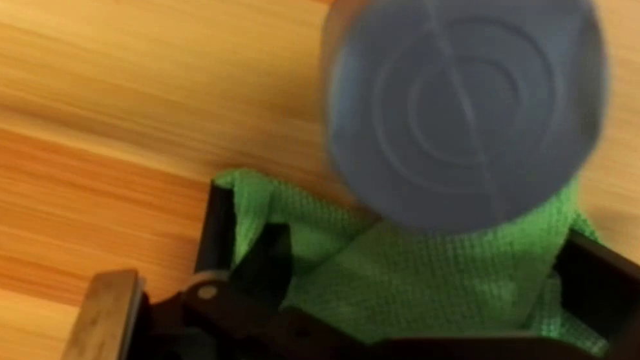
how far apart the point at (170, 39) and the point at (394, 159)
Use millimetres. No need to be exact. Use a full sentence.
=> In the real scene, the point at (170, 39) and the point at (394, 159) are separated by 87 mm, point to point.
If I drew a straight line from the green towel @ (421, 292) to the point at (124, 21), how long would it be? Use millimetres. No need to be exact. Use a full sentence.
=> In the real scene, the green towel @ (421, 292) and the point at (124, 21) are separated by 118 mm, point to point.
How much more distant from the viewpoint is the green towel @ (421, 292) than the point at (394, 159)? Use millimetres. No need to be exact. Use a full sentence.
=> The range offset of the green towel @ (421, 292) beyond the point at (394, 159) is 60 mm.
